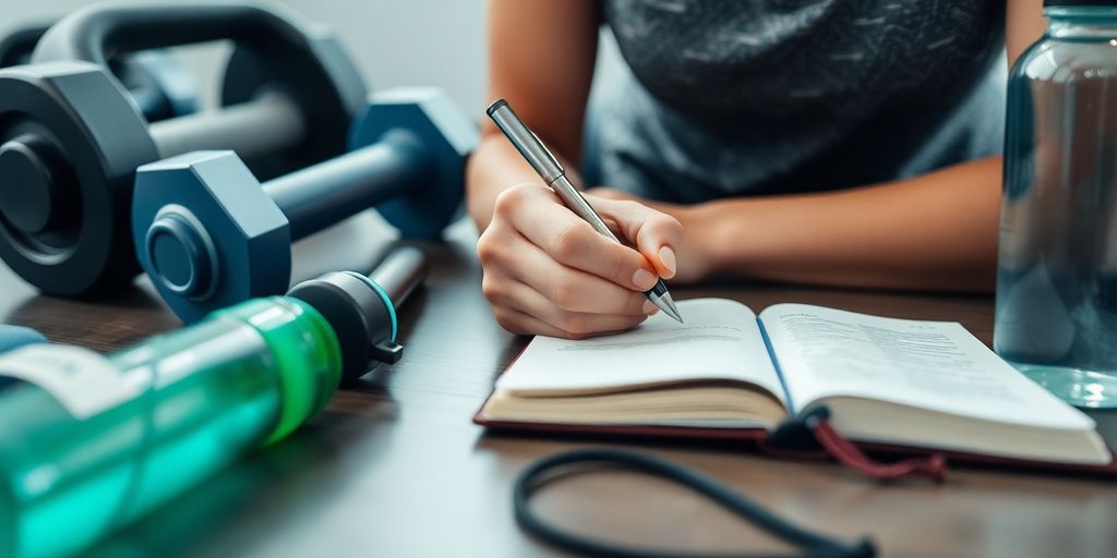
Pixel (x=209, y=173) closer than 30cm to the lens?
Nope
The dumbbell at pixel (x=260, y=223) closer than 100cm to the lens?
Yep
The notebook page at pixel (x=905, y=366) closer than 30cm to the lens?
Nope
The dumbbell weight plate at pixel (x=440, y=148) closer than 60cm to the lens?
Nope
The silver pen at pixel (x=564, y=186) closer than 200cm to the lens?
Yep
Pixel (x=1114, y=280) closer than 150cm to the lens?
Yep
